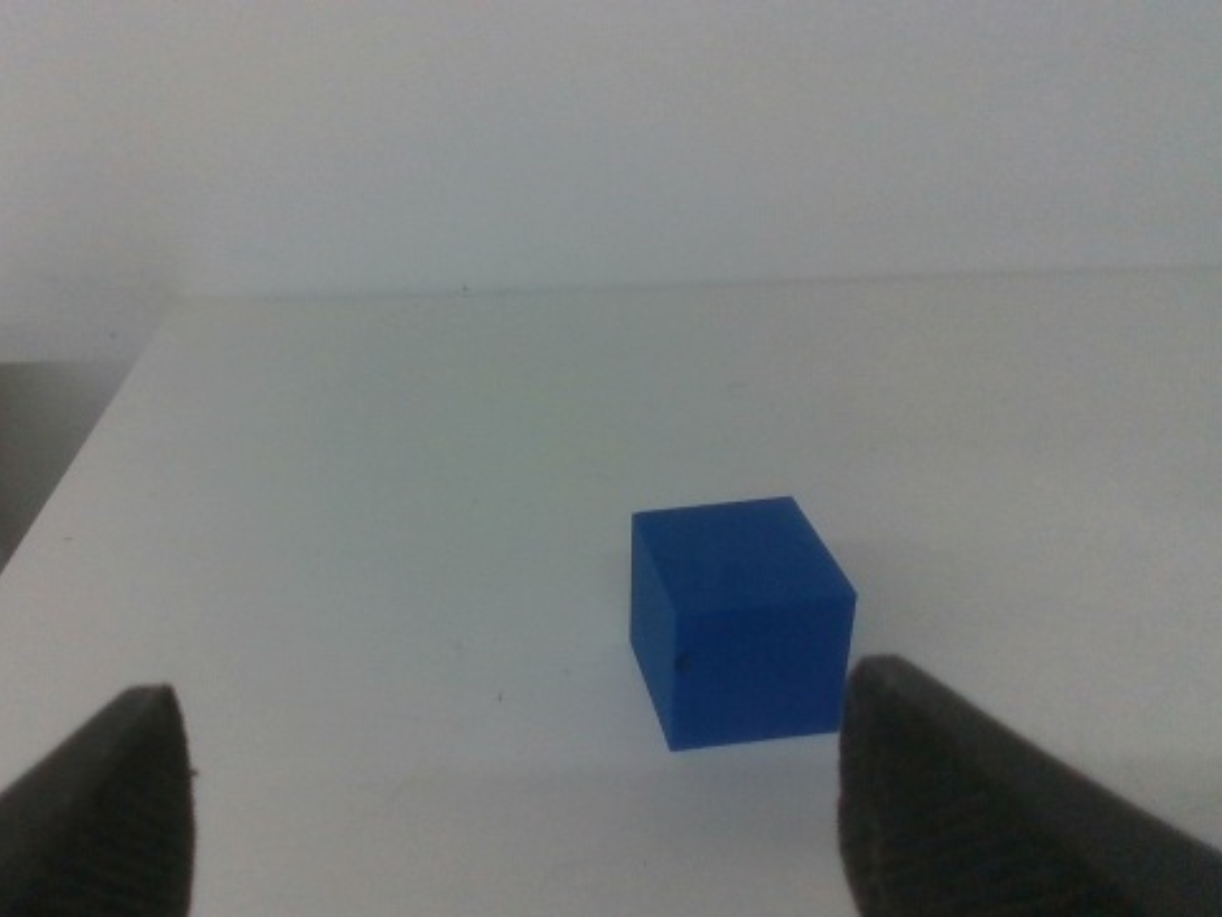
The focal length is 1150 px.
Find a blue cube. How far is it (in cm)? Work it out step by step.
Pixel: (744, 594)
Edge pixels: (731, 505), (756, 741)
Size in the image = sqrt((756 - 731)**2 + (741 - 505)**2) = 237 px
Actual size ~ 6.9 cm
Distance = focal length * actual size / size in the image = 1150 * 6.9 / 237 = 33.5 cm
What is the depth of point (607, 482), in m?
0.464
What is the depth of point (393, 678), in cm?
36.8
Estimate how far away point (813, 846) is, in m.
0.302
